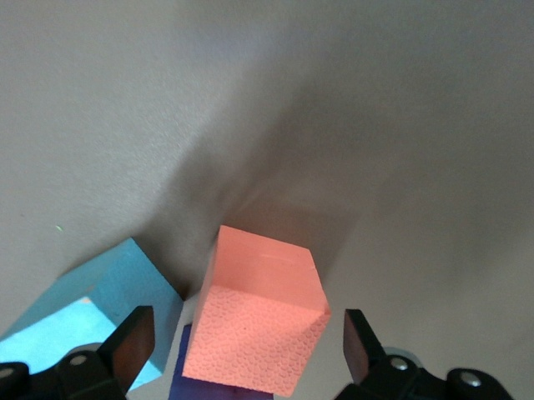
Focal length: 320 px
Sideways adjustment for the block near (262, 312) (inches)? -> Right 0.3 in.
